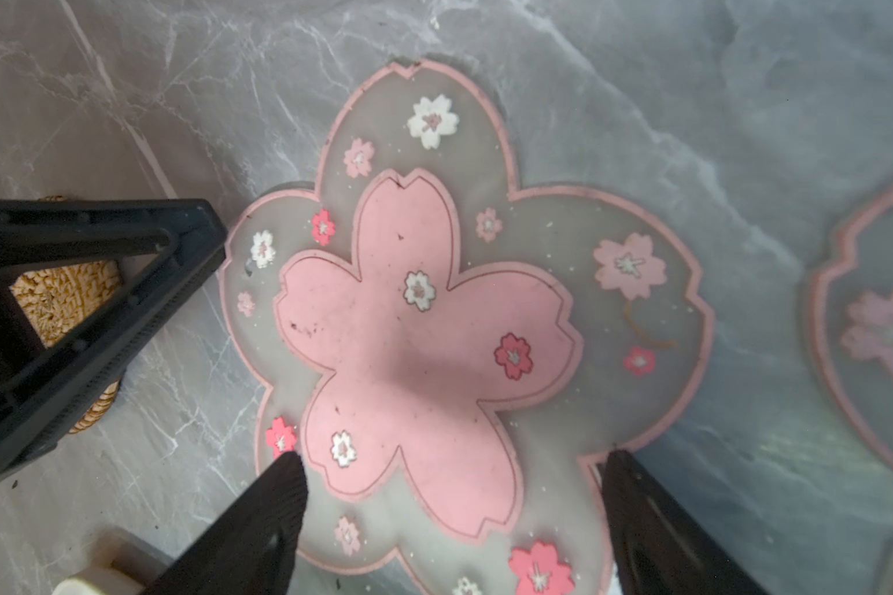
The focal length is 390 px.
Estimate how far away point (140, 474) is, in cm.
17.4
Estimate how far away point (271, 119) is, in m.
0.137
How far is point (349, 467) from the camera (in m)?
0.128
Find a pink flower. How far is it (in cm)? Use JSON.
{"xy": [629, 270], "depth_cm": 9.4}
